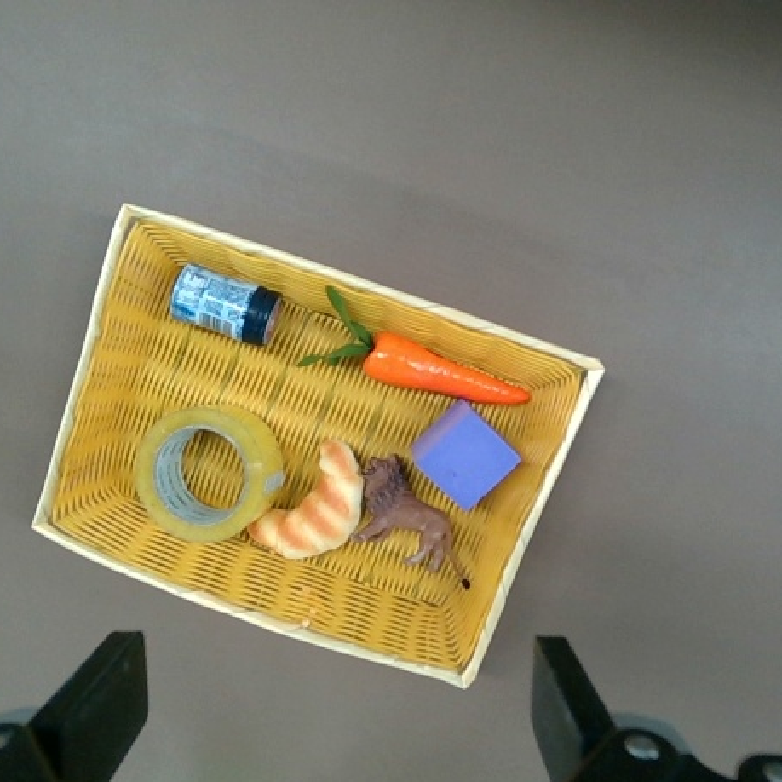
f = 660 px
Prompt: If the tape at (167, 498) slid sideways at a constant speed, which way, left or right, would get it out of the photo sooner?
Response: Left

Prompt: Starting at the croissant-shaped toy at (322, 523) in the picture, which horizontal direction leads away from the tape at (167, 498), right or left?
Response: Right

